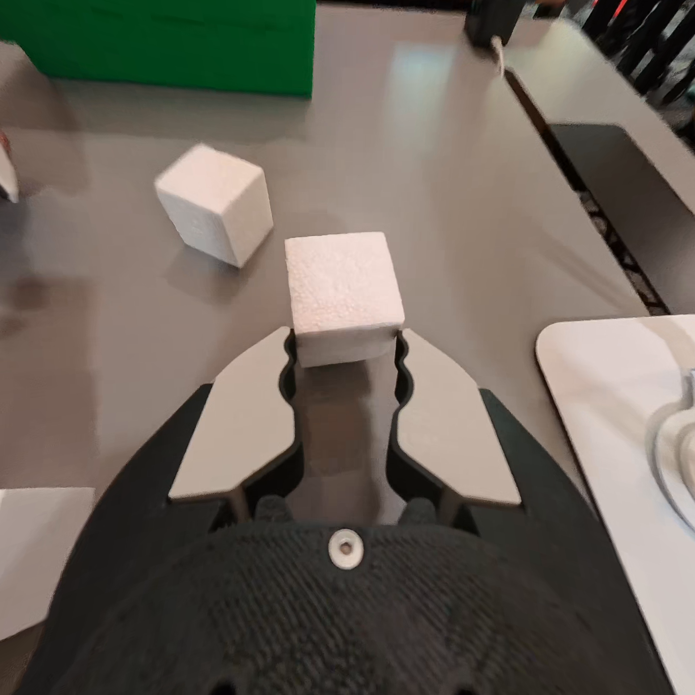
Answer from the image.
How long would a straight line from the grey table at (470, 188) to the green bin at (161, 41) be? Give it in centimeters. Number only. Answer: 31.1
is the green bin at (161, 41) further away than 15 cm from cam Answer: yes
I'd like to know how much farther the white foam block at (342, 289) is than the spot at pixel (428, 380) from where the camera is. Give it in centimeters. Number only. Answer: 3.2
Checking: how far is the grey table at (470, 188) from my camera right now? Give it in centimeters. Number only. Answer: 27.5
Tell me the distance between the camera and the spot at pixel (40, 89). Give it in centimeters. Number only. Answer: 28.2
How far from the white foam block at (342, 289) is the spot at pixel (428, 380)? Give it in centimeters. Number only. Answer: 5.7
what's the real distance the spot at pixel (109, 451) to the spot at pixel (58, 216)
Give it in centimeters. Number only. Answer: 19.1
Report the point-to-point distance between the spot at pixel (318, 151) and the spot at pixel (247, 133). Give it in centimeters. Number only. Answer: 7.1
